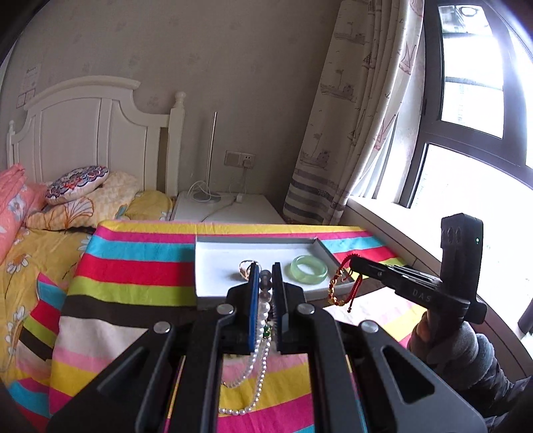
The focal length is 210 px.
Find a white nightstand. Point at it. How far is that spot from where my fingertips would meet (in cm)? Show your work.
Where the fingertips would meet: at (265, 272), depth ≈ 13.1 cm
White nightstand: at (254, 209), depth ≈ 104.5 cm
Ahead = object depth − fingertip depth = 104.5 − 13.1 = 91.4 cm
Right of the fingertips ≈ -5.7 cm
Down from the fingertips ≈ -8.3 cm
Distance = √(ahead² + right² + down²) = √(91.4² + (-5.7)² + (-8.3)²) = 92.0 cm
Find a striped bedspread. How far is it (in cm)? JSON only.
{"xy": [134, 278], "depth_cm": 29.6}
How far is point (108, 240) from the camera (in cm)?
36.1
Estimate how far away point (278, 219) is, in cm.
99.3
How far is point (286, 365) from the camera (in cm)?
22.0
